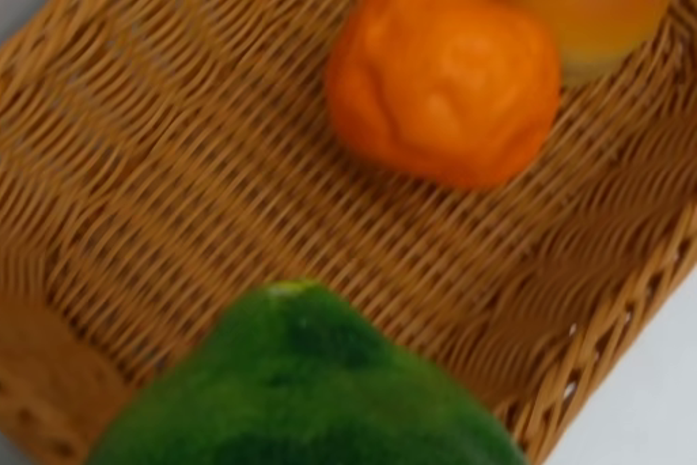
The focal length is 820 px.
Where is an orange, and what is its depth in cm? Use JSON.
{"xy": [447, 84], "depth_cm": 21.5}
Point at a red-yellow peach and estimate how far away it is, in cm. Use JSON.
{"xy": [588, 18], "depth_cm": 24.7}
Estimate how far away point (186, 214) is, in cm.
28.8
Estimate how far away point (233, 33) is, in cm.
29.5
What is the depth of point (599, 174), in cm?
29.0
